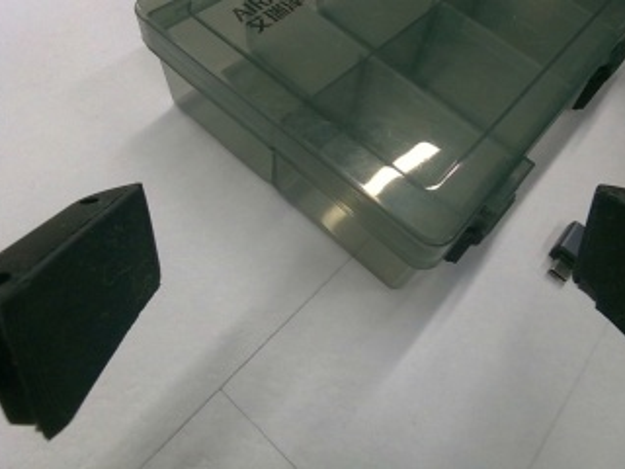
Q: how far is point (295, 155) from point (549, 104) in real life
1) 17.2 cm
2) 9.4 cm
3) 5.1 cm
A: 2)
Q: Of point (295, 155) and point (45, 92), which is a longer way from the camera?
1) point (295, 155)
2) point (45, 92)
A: 2)
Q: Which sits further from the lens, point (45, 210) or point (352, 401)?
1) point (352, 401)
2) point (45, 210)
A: 2)
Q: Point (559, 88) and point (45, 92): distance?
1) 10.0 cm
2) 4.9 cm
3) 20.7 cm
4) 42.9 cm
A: 3)
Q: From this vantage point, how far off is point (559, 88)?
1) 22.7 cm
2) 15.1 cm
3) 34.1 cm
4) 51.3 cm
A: 2)
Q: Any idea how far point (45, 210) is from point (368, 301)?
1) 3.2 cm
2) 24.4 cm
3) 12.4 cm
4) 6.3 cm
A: 3)
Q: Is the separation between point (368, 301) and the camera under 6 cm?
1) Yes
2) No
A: 2)
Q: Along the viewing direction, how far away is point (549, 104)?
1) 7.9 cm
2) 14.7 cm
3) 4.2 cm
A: 2)
